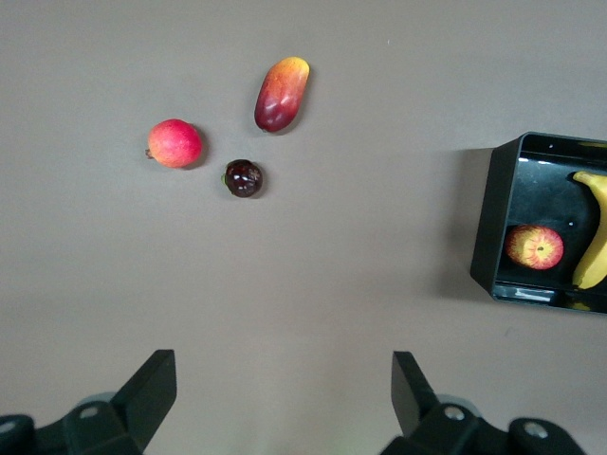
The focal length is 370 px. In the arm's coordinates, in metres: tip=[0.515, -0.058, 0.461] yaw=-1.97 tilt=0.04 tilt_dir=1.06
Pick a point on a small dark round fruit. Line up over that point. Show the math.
Small dark round fruit: pixel (243, 179)
Where the gripper would land: (312, 245)
Gap right in the image ≈ -0.103 m
Gap up in the image ≈ 0.111 m
Image right, in the arm's axes = (cos(yaw), sin(yaw)) = (cos(-1.97), sin(-1.97)) = (-0.389, -0.921)
Image up, in the arm's axes = (-sin(yaw), cos(yaw)) = (0.921, -0.389)
Move = gap right × image right + gap up × image up = -0.103 × (-0.389, -0.921) + 0.111 × (0.921, -0.389) = (0.142, 0.052) m
Target = tip + move = (0.515, -0.058) + (0.142, 0.052) = (0.657, -0.006) m
Length of the move = √(0.142² + 0.052²) = 0.151 m
Lined up before the move (within 0.02 m)? 0.151 ≥ 0.02, so no
